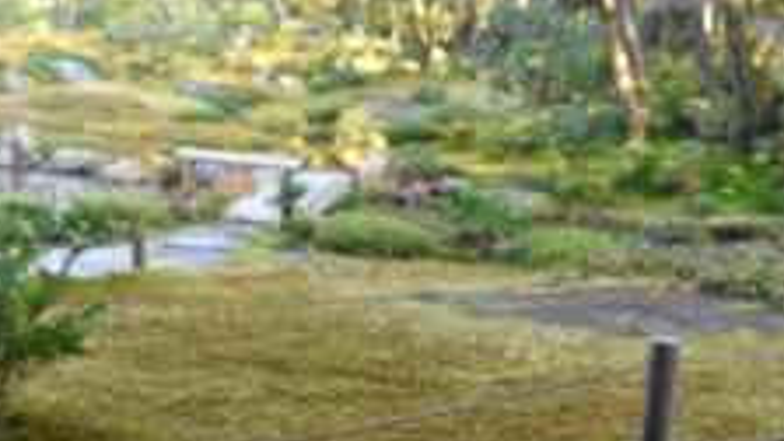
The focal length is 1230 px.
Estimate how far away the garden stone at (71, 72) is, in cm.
715.6
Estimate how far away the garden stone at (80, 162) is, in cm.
578.1
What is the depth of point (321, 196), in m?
5.252
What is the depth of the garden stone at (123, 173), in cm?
559.4
